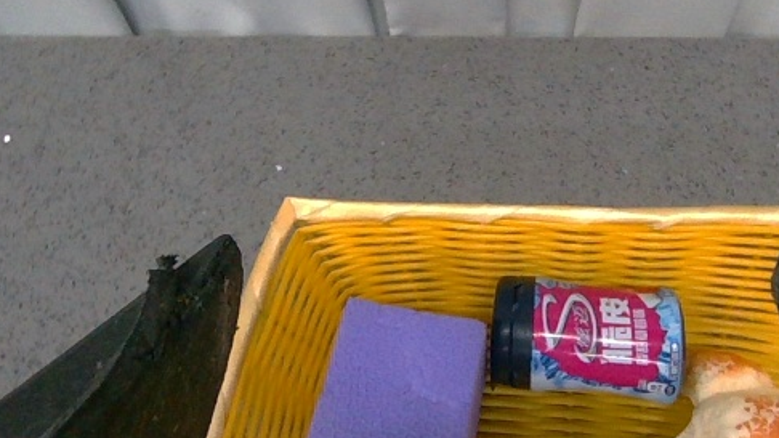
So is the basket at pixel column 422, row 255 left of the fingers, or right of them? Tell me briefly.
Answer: Hmm, left.
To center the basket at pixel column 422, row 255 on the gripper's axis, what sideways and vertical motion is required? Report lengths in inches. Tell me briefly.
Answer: The gripper should go 0.8 in left and 5.1 in down.
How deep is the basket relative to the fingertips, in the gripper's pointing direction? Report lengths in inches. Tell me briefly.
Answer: 6.2 in more.
